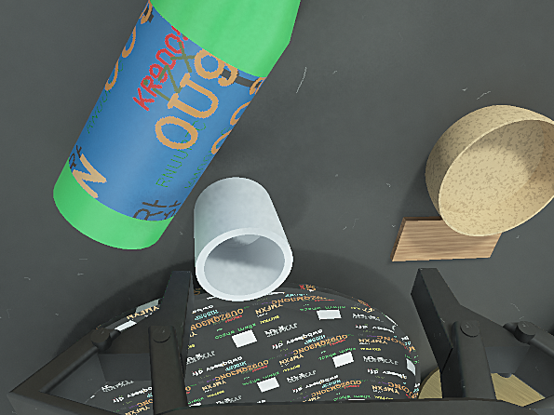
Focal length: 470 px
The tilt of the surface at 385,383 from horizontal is 30°.
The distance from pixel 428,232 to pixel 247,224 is 5 inches.
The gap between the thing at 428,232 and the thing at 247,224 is 3 inches.
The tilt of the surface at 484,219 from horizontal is 81°.
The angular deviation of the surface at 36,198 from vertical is 90°.
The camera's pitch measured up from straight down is 38°.
